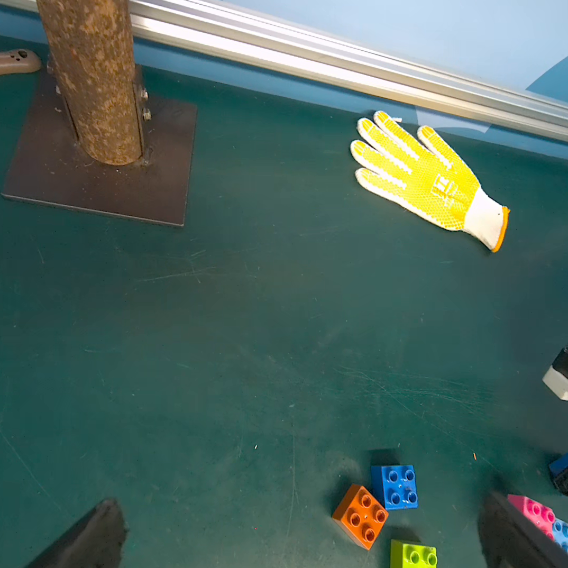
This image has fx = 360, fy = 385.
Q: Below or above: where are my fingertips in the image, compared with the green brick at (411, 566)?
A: In the image, the fingertips are above the green brick at (411, 566).
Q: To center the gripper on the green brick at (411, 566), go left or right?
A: I'm going with right.
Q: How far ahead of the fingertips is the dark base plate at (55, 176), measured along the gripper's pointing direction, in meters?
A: Estimated 0.257 m.
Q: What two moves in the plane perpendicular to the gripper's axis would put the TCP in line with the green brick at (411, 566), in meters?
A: Go 0.086 m right and 0.219 m down.
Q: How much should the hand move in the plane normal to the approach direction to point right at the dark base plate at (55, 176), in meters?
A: It's 0.215 m left and 0.031 m up.
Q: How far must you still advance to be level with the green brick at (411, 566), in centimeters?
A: About 9.5 cm.
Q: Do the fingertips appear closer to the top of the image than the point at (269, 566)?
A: Yes.
